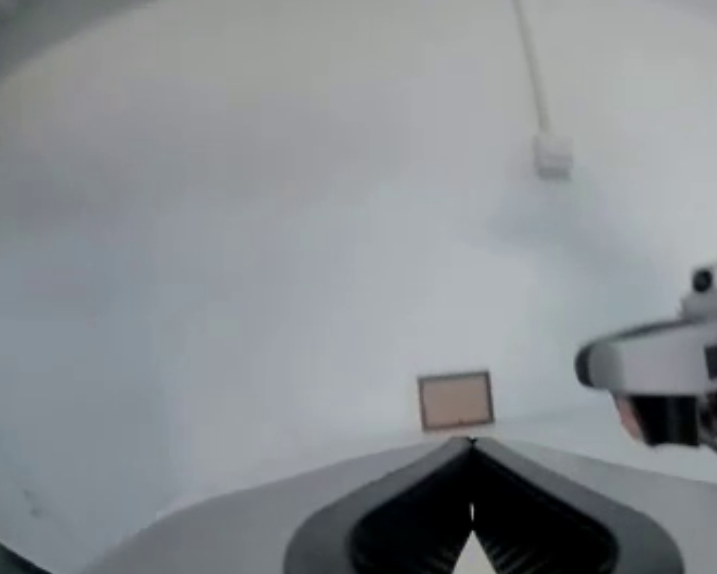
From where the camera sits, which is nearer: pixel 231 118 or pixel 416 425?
pixel 416 425

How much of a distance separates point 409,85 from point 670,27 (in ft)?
3.553

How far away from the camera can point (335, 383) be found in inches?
28.54

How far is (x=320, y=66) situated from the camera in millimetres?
821

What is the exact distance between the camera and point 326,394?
2.382 feet

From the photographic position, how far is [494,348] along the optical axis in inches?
26.07

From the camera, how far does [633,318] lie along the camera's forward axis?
0.593 meters

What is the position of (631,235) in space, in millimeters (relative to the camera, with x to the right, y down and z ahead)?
(665, -131, 619)

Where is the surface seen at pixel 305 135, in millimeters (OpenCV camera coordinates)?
(-146, -371, 804)

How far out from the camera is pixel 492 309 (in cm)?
67.3

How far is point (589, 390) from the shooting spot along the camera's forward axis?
616 millimetres

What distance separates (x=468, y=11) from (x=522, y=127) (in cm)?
43.6

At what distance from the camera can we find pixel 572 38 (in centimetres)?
70.4

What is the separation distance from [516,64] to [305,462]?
114.7 cm

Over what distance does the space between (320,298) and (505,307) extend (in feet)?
1.349

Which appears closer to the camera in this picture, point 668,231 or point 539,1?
point 668,231

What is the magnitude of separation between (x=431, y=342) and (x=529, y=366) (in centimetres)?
22.6

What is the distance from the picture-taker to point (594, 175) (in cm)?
65.6

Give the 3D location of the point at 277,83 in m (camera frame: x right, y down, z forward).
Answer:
(-0.247, -0.538, 0.838)

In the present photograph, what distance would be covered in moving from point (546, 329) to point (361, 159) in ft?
1.933
